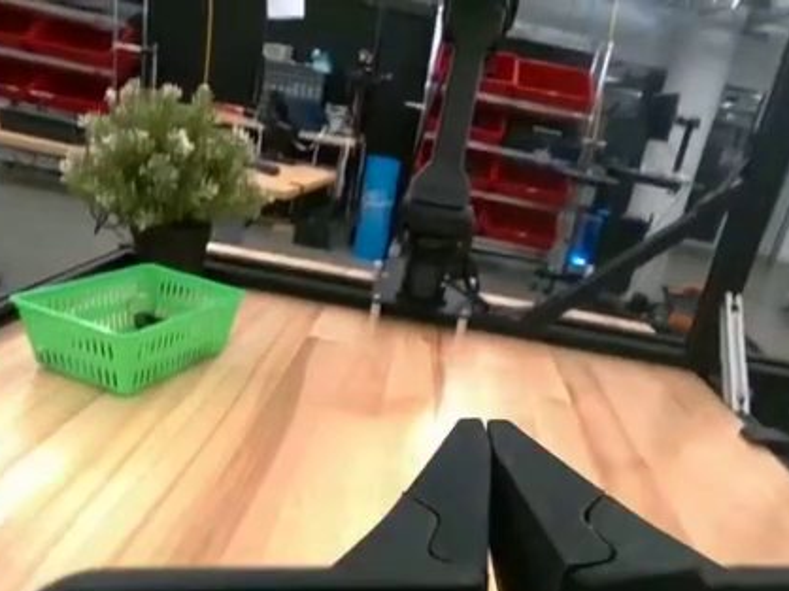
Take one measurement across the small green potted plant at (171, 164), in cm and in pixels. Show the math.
Physical size ≈ 15.7 cm
Endpoints: (109, 227), (214, 122)
Apparent size = sqrt((214 - 109)^2 + (227 - 122)^2) = 148 px
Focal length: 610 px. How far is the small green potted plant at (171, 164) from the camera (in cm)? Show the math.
Distance from the camera = focal length * physical size / apparent size = 610 * 15.7 / 148 = 64.7 cm
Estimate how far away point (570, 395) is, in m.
0.64
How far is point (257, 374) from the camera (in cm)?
54.2
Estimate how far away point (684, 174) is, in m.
4.36
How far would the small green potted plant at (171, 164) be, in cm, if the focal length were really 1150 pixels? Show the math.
Distance from the camera = focal length * physical size / apparent size = 1150 * 15.7 / 148 = 122.0 cm
